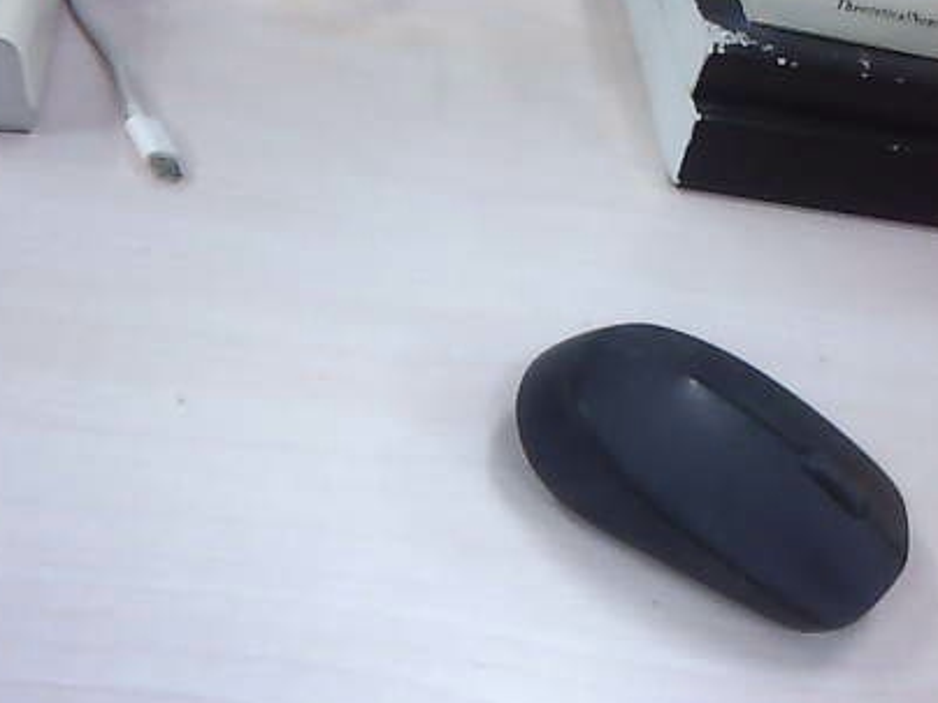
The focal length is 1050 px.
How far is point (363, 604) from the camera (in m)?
0.22
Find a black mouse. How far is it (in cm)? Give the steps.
Pixel: (713, 476)
Endpoints: (527, 368), (901, 569)
Size in the image = sqrt((901 - 527)**2 + (569 - 368)**2) = 425 px
Real size ~ 9.3 cm
Distance = focal length * real size / size in the image = 1050 * 9.3 / 425 = 23.0 cm
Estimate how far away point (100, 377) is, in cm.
25.2
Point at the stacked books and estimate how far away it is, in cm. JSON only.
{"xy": [913, 33], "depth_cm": 36.1}
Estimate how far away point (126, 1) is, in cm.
38.4
